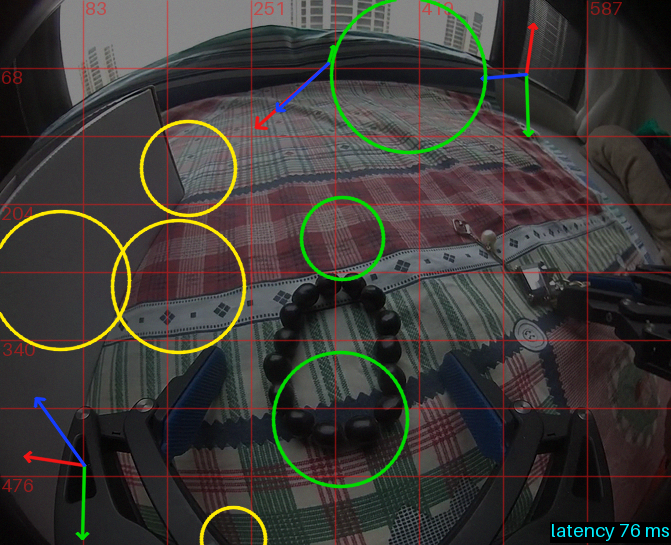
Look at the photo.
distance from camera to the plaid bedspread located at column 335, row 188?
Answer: approximately 183 millimetres
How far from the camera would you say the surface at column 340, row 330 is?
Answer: approximately 118 millimetres
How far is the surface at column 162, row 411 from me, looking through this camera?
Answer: approximately 61 millimetres
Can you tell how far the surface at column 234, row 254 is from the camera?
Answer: approximately 145 millimetres
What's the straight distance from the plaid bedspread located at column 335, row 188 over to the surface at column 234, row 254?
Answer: approximately 88 millimetres
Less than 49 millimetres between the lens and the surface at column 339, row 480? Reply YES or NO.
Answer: NO
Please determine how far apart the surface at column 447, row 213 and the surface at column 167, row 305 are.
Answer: approximately 193 millimetres
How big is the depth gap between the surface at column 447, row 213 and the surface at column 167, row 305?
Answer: approximately 51 millimetres
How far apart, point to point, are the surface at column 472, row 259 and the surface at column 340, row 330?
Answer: approximately 95 millimetres
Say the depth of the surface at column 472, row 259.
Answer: approximately 146 millimetres
